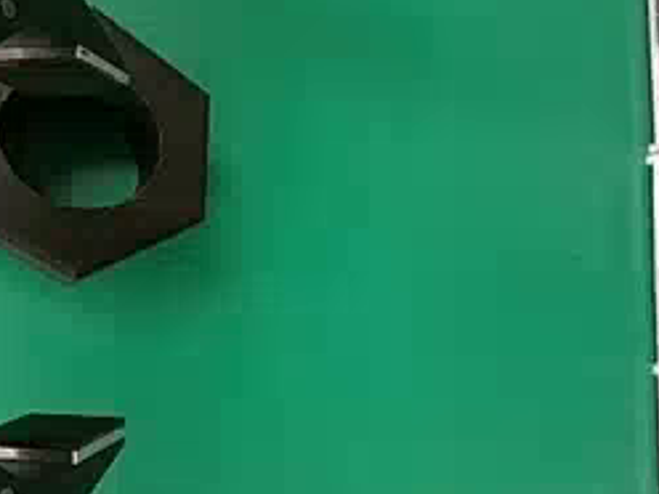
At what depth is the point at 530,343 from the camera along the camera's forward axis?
373 millimetres

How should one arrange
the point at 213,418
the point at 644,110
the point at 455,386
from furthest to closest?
1. the point at 644,110
2. the point at 455,386
3. the point at 213,418

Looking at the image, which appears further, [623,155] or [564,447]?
[623,155]

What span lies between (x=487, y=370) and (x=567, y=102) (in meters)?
0.205

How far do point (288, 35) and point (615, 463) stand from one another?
14.17 inches

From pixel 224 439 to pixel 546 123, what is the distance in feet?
0.977

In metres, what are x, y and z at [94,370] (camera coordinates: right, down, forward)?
(-0.114, 0.061, 0.290)

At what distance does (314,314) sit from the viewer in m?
0.328

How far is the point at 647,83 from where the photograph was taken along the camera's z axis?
1.437 ft

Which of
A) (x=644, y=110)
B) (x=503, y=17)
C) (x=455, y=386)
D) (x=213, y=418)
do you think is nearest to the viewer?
(x=213, y=418)

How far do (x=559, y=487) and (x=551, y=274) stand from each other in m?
0.143

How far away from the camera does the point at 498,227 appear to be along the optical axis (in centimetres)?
37.5

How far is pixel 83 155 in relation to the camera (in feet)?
0.984

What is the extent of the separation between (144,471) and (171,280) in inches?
3.78

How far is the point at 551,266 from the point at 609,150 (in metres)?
0.109

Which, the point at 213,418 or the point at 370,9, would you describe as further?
the point at 370,9

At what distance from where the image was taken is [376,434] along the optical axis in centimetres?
33.1

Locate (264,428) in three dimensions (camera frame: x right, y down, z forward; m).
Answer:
(-0.034, 0.098, 0.311)

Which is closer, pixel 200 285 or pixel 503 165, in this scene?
pixel 200 285

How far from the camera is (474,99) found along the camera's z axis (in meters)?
0.380

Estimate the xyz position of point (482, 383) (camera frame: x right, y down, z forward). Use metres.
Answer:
(0.098, 0.087, 0.357)

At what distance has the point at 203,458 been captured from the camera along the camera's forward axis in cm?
30.0

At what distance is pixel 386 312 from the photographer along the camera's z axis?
34.2 cm
